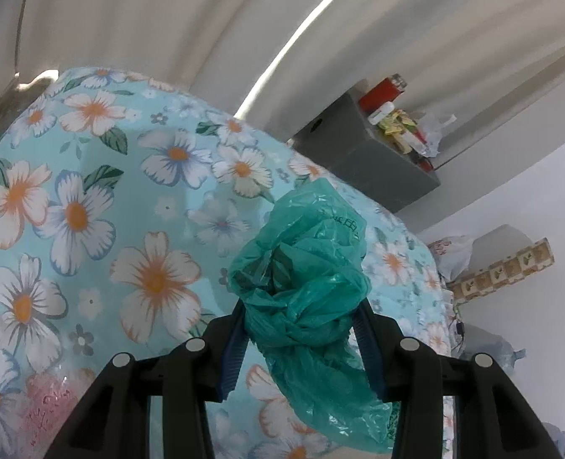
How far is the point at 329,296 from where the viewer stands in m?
0.088

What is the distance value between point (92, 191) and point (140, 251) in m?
0.059

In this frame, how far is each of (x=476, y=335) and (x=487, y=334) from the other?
7.5cm

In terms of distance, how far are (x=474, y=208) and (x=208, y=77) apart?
131.0 cm

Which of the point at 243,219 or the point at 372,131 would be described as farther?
the point at 372,131

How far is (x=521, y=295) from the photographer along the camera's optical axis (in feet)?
3.283

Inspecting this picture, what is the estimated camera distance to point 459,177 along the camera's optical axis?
3.487ft

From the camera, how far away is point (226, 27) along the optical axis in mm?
628

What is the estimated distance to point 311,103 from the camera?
34.59 inches

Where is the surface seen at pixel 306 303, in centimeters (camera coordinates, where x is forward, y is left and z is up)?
(8.6, -0.8, -2.5)

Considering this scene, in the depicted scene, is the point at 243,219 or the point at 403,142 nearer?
the point at 243,219

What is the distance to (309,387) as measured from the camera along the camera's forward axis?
0.088 metres

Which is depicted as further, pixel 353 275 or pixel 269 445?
pixel 269 445

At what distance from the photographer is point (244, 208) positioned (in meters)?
0.216

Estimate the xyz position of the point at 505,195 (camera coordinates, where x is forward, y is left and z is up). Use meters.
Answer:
(0.920, -1.093, 0.180)

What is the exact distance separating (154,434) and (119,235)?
12.5cm

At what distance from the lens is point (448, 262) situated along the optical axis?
1301 millimetres

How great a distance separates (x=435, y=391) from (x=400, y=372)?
0.047 ft

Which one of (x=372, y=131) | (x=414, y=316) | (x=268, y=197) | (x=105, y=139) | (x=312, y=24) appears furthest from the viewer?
(x=372, y=131)

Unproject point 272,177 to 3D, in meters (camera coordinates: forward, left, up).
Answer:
(0.254, 0.010, 0.051)

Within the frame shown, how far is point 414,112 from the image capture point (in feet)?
3.287

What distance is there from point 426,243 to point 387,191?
0.536 m

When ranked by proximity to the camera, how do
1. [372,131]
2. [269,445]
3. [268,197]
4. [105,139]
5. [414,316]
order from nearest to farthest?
[269,445]
[105,139]
[268,197]
[414,316]
[372,131]
